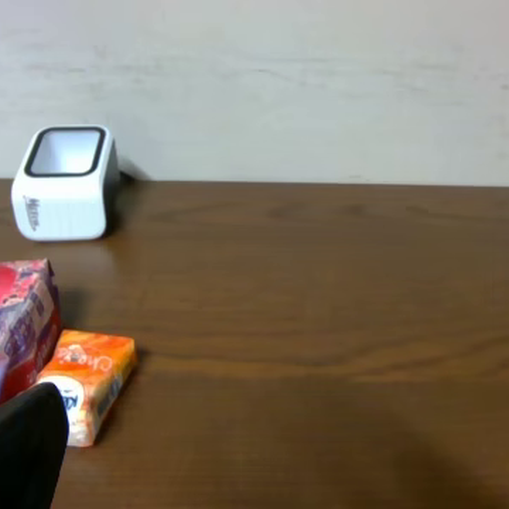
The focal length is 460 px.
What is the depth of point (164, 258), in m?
0.439
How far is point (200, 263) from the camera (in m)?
0.433
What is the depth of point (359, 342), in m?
0.344
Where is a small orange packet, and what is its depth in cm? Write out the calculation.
Position in the image: (92, 362)
Opposite edges: (48, 363), (114, 399)
Span in the image = sqrt((114 - 48)^2 + (399 - 363)^2) = 75 px
True span ≈ 4.4 cm
Distance = focal length * true span / span in the image = 460 * 4.4 / 75 = 27.0 cm
